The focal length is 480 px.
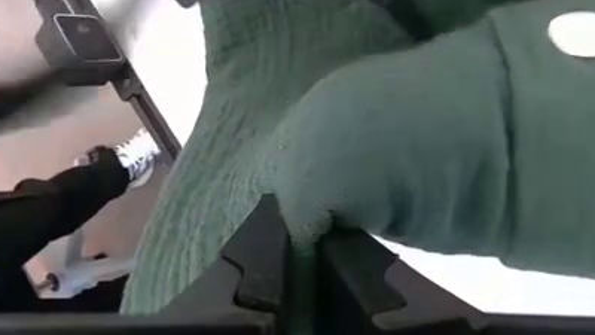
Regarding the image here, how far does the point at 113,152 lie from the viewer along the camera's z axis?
53.45 inches

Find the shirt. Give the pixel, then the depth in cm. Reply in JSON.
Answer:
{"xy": [323, 200], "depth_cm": 8.9}

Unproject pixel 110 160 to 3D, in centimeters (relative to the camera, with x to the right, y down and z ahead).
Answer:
(-52.4, -2.0, 130.1)

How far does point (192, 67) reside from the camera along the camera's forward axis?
1.119 feet

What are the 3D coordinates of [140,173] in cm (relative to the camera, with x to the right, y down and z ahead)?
(-46.0, 1.8, 137.1)

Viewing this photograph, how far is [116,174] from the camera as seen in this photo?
1.26 metres

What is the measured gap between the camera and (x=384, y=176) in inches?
3.63

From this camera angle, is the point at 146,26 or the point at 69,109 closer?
the point at 146,26

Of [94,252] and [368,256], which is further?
[94,252]

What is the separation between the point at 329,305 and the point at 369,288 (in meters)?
0.01

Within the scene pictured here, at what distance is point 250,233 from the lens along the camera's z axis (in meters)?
0.08

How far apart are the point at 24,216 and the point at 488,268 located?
82.7 cm

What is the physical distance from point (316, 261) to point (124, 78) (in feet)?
1.04

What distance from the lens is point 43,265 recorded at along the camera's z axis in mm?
1445

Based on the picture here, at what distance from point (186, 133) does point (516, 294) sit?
0.766 ft

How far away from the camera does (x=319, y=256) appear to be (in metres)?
0.08

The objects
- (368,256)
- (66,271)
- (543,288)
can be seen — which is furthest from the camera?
(66,271)

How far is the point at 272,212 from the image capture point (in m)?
0.09
